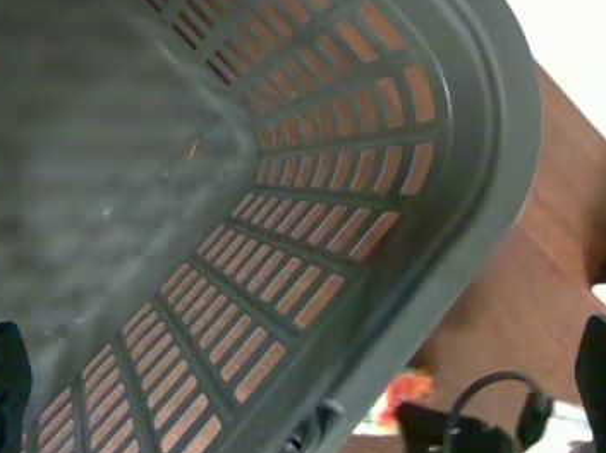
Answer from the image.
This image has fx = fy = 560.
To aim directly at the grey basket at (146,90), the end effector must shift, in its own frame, down.
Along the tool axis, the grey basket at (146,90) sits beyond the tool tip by 32.5 cm.
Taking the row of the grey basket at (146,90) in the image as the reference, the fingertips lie below it.
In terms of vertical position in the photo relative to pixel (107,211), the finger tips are further down.
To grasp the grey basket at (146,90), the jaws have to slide left.
